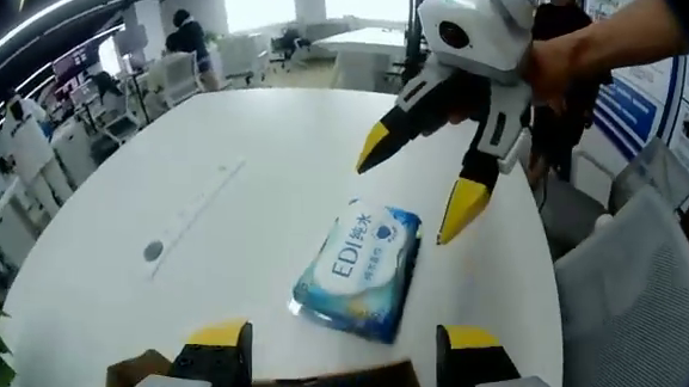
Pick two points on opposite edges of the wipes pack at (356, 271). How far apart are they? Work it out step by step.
Physical span: about 13.3 cm
Edge pixels: (339, 329), (376, 206)
Span in pixels = sqrt((376 - 339)^2 + (329 - 206)^2) = 128 px
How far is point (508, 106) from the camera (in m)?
0.13
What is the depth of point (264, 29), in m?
3.77
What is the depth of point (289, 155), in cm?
47.1
